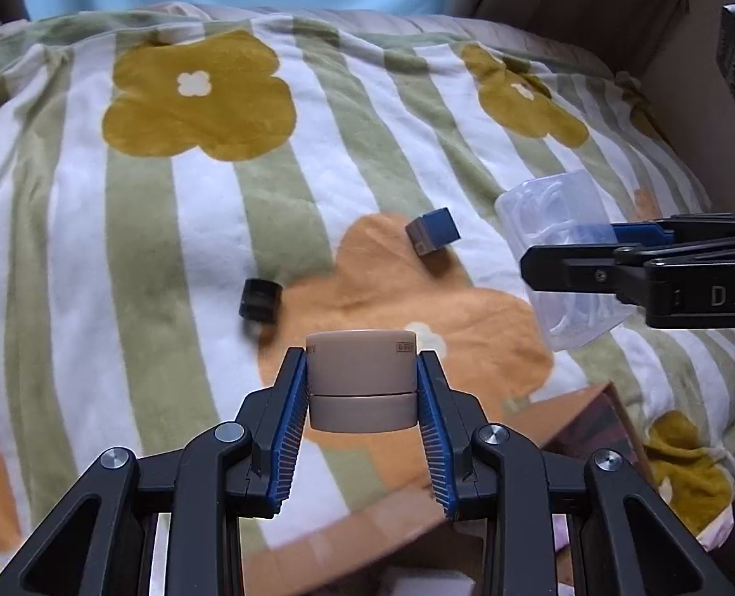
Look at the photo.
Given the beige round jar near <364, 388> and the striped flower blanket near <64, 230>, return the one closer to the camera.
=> beige round jar
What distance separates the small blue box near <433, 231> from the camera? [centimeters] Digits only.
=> 39.8
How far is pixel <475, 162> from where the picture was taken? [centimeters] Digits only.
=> 51.0
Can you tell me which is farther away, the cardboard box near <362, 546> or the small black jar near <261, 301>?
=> small black jar
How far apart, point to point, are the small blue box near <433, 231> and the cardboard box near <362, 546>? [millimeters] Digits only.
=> 305
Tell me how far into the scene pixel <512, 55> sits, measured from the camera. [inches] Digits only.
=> 26.3
